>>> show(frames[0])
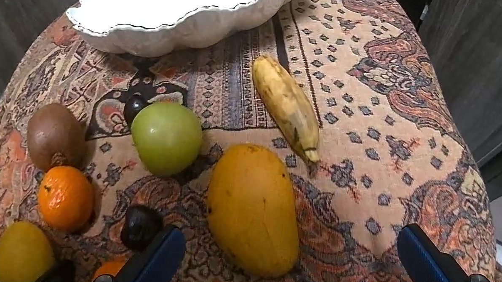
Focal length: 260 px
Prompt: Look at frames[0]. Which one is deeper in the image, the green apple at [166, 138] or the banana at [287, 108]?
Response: the banana

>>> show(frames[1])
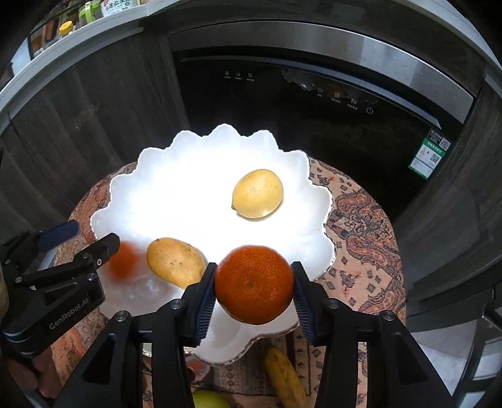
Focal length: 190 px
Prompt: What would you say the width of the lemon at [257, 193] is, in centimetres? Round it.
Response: 6 cm

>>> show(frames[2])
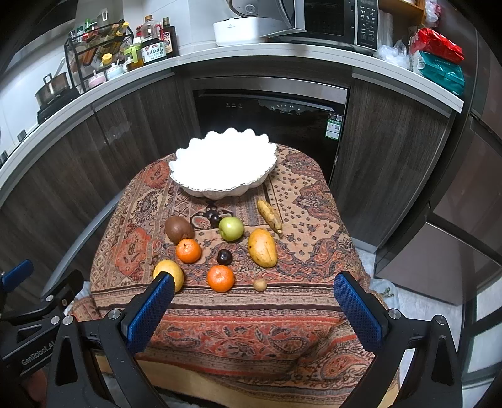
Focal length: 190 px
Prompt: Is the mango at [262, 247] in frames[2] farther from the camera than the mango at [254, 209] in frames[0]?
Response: yes

